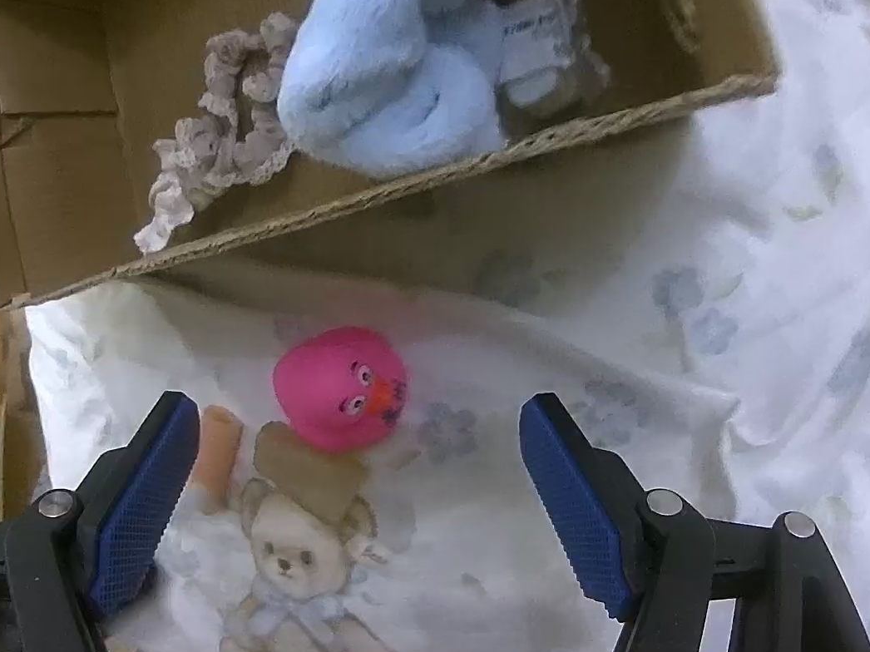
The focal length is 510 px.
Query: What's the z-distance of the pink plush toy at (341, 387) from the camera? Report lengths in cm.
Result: Estimated at 15.7 cm.
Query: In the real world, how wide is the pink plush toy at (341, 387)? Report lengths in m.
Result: Best guess: 0.043 m.
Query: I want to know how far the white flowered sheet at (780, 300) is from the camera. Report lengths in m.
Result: I'd estimate 0.116 m.
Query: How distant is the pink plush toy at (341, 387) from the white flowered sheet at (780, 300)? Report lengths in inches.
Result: It comes to 5.6 in.
